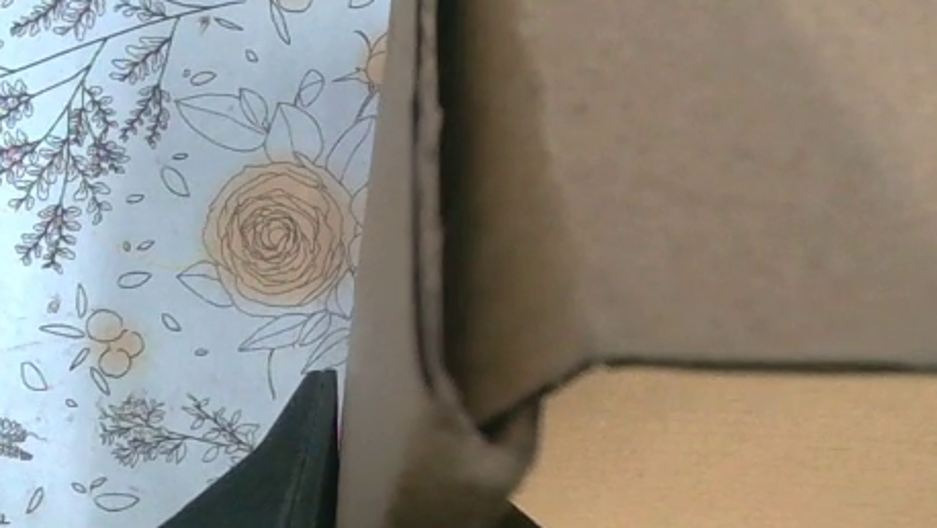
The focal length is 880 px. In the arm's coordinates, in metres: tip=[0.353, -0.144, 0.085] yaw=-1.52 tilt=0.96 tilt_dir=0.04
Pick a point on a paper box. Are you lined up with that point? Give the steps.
Paper box: at (800, 275)
Going straight down, the gripper lands at: (361, 383)
Offset right in the picture ~ 0.027 m
Offset up in the picture ~ 0.012 m
Picture right, in the arm's axes = (cos(yaw), sin(yaw)) = (cos(-1.52), sin(-1.52)) = (0.051, -0.999)
Picture up, in the arm's axes = (-sin(yaw), cos(yaw)) = (0.999, 0.051)
Move = offset right * picture right + offset up * picture up = 0.027 * (0.051, -0.999) + 0.012 * (0.999, 0.051) = (0.013, -0.026) m
New position = tip + move = (0.353, -0.144) + (0.013, -0.026) = (0.366, -0.170) m
Length of the move = sqrt(0.013**2 + (-0.026)**2) = 0.029 m
Lined up (within 0.02 m)? 0.029 >= 0.02, so no
